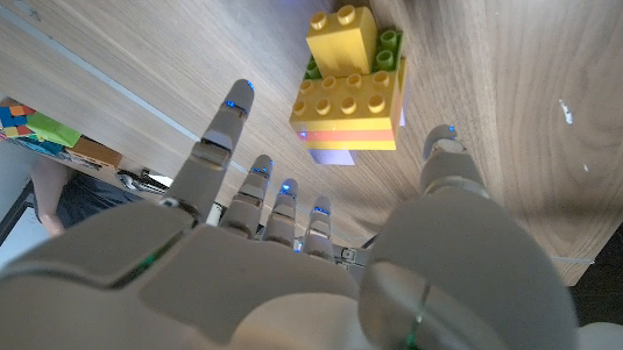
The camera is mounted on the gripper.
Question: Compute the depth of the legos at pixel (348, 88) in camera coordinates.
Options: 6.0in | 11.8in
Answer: 6.0in

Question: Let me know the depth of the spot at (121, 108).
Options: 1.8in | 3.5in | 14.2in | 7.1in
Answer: 14.2in

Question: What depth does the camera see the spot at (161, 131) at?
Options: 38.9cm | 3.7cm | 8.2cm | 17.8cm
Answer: 38.9cm

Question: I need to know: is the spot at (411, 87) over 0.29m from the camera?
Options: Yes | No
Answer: No

